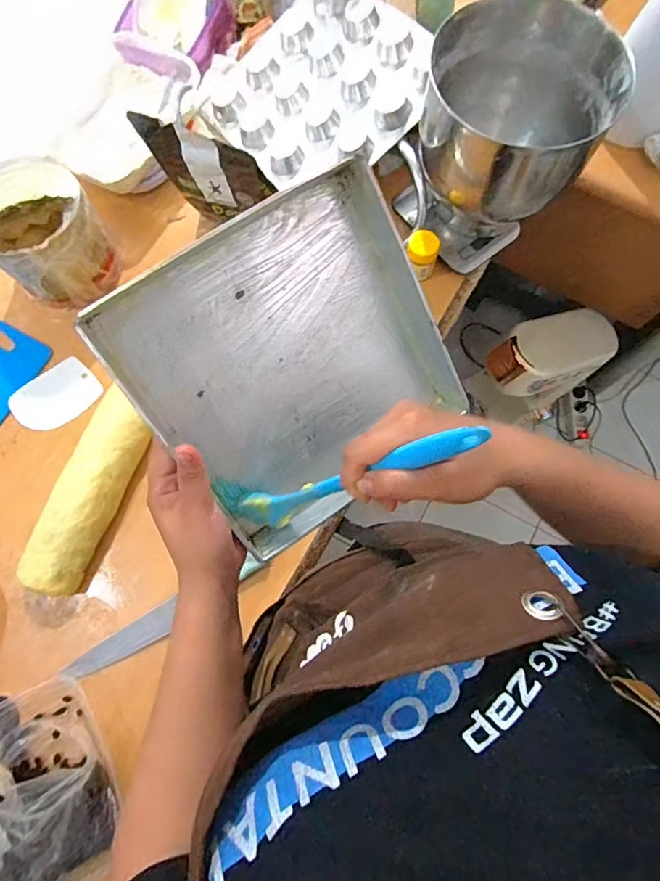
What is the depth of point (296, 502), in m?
0.32
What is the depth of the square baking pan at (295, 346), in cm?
39.1
